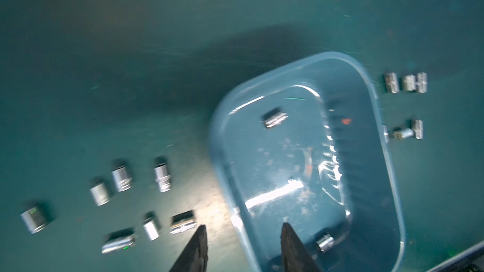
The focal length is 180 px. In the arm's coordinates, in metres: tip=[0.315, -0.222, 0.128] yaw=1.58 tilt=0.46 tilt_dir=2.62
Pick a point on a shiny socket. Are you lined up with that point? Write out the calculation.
Shiny socket: pixel (119, 173)
Going straight down, the gripper lands at: (221, 158)
Error right in the picture ≈ -0.099 m
Error up in the picture ≈ -0.005 m
Picture right, in the arm's axes = (cos(yaw), sin(yaw)) = (cos(1.58), sin(1.58)) = (-0.009, 1.000)
Picture up, in the arm's axes = (-sin(yaw), cos(yaw)) = (-1.000, -0.009)
Move = error right * picture right + error up * picture up = -0.099 * (-0.009, 1.000) + (-0.005) * (-1.000, -0.009) = (0.006, -0.099) m
New position = tip + move = (0.315, -0.222) + (0.006, -0.099) = (0.321, -0.321) m
Distance to move = sqrt(0.006^2 + (-0.099)^2) = 0.099 m
Lined up (within 0.02 m)? 0.099 >= 0.02, so no
